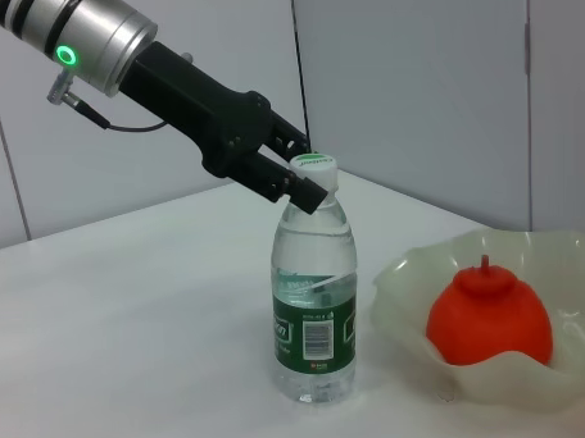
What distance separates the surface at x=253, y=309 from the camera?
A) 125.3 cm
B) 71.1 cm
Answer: B) 71.1 cm
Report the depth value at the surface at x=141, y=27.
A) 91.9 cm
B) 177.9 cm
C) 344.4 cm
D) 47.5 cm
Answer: D) 47.5 cm
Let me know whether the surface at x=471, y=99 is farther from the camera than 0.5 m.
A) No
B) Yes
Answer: B) Yes
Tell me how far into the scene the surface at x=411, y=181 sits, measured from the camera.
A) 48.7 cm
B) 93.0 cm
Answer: B) 93.0 cm
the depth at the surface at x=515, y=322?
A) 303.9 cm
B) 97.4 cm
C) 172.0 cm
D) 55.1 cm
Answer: D) 55.1 cm
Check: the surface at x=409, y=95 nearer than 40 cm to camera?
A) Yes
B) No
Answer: B) No
